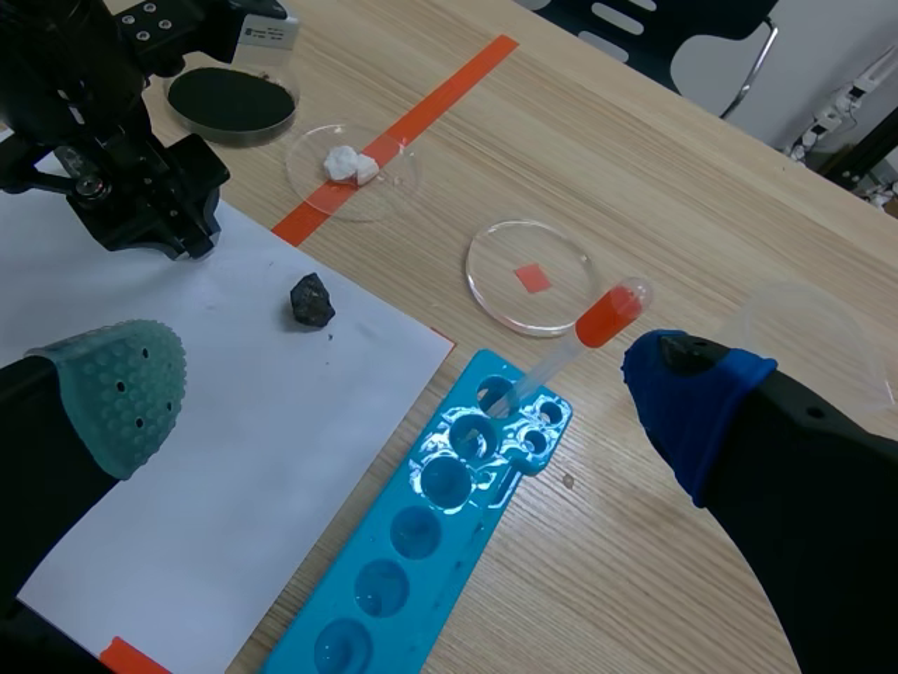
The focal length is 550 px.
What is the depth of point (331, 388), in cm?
29.6
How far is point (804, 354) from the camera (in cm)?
39.1
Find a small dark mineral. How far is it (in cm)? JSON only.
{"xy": [310, 298], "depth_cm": 30.2}
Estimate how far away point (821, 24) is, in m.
1.096
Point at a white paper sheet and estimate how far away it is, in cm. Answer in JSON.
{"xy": [183, 558], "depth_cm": 24.0}
